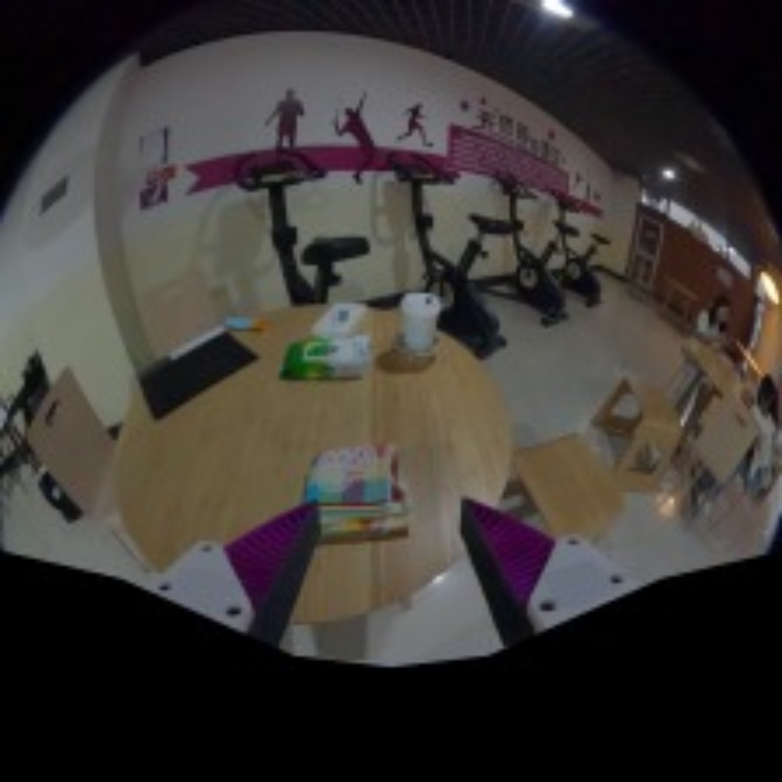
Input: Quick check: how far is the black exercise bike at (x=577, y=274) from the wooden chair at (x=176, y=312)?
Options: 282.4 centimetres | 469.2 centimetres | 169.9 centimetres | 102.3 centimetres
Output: 469.2 centimetres
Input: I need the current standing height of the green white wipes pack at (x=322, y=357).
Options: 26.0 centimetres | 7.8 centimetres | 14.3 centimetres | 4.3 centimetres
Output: 4.3 centimetres
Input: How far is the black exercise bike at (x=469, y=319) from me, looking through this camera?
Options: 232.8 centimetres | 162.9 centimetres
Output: 232.8 centimetres
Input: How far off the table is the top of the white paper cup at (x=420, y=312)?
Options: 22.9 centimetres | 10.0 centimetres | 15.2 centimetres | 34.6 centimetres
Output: 15.2 centimetres
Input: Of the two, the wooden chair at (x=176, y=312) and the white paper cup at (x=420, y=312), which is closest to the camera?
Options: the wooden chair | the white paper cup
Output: the white paper cup
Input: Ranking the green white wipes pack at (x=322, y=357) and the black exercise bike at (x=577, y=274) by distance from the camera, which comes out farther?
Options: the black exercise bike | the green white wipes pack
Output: the black exercise bike
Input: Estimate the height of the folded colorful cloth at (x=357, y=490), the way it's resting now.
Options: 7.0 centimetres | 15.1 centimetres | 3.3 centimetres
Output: 7.0 centimetres
